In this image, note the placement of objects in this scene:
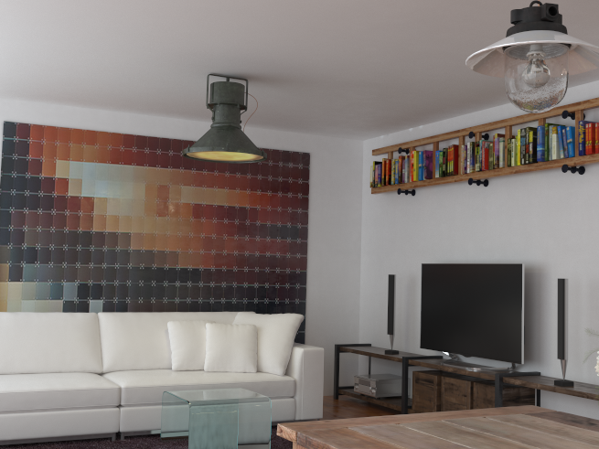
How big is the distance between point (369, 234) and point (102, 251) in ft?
8.37

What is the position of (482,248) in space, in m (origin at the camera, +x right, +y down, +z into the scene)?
(1.45, 0.19, 6.37)

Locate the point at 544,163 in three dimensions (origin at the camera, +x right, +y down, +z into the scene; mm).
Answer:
(1704, -426, 5578)

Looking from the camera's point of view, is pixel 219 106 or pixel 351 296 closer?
pixel 219 106

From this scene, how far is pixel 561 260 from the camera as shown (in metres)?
5.59

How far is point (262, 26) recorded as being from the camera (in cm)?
444

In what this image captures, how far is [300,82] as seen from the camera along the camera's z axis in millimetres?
5722

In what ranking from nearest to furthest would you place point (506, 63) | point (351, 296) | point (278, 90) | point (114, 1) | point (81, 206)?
point (506, 63), point (114, 1), point (278, 90), point (81, 206), point (351, 296)

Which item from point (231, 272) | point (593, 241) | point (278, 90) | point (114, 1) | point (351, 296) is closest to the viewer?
point (114, 1)

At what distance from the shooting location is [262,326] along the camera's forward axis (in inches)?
251

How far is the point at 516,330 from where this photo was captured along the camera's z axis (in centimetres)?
570

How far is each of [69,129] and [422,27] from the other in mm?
3574

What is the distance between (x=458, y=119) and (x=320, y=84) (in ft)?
5.02

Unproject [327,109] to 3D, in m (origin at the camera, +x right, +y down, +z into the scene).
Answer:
(0.23, -0.94, 6.61)

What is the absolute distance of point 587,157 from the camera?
17.1 feet

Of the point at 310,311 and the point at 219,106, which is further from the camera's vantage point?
the point at 310,311

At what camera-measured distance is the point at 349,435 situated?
2172 millimetres

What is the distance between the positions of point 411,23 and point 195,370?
125 inches

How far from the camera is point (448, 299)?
6412 millimetres

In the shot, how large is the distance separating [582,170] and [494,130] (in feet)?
2.93

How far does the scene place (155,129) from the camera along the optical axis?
23.5 feet

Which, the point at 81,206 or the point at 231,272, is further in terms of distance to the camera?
the point at 231,272

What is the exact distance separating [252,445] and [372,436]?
10.4ft
